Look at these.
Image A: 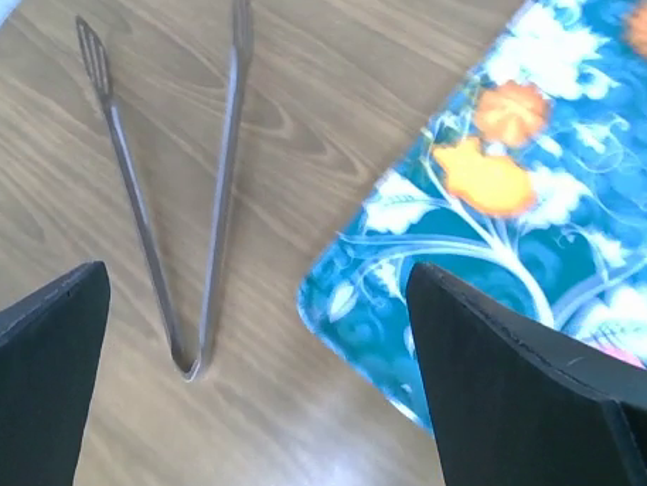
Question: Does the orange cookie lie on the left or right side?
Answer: Right

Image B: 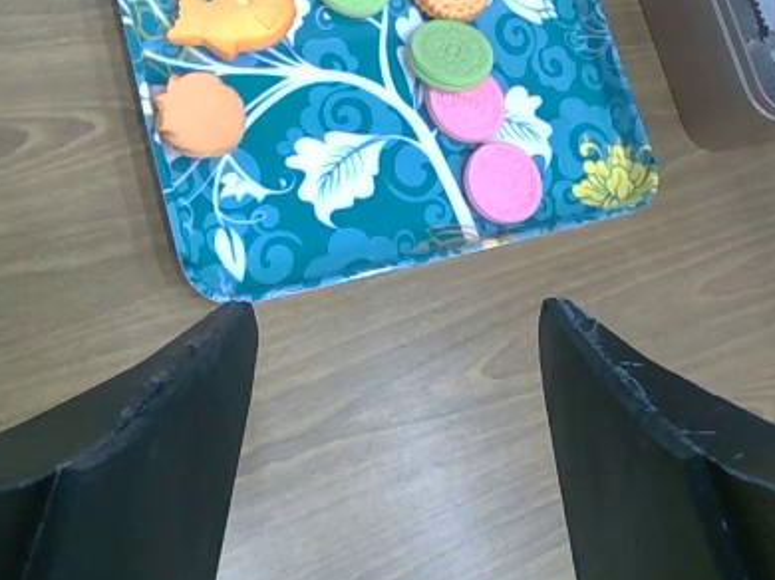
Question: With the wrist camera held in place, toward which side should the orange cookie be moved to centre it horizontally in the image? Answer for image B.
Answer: Right

